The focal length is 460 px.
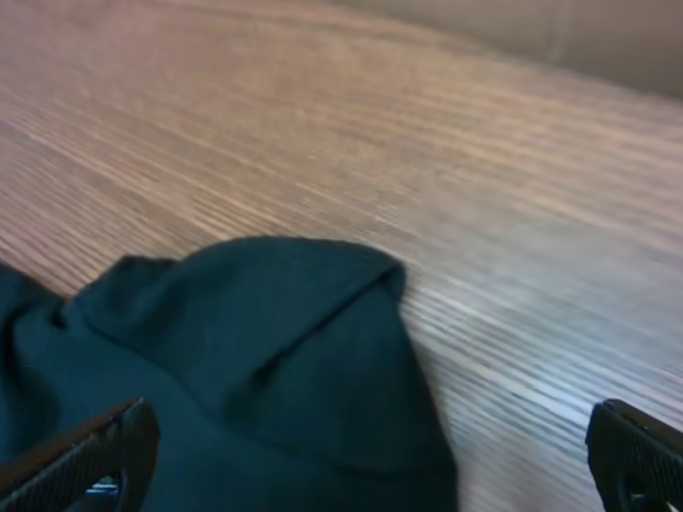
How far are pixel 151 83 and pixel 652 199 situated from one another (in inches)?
11.45

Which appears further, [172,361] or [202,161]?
[202,161]

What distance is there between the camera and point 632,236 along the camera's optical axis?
7.70 inches

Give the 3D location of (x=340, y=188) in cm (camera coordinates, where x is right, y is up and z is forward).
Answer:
(0.0, 3.5, 23.9)

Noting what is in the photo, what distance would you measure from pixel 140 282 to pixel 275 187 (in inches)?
3.21

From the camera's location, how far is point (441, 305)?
0.207 metres

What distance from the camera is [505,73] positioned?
23.9 centimetres

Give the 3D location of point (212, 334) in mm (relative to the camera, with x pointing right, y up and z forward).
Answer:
(-57, -35, 209)

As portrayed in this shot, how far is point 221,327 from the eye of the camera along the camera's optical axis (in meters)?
0.209

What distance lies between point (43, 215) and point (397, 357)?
0.228 m

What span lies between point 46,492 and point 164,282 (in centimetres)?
15.8

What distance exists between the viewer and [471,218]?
217 millimetres

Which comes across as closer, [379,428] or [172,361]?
[379,428]

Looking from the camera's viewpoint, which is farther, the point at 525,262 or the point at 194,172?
the point at 194,172

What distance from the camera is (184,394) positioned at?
215 mm

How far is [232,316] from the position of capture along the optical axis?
208 mm

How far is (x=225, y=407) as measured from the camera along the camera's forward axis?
0.675 feet

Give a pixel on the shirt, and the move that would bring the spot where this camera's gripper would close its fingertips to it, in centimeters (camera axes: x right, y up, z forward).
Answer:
(262,342), offset (-4.0, -0.3, 10.7)
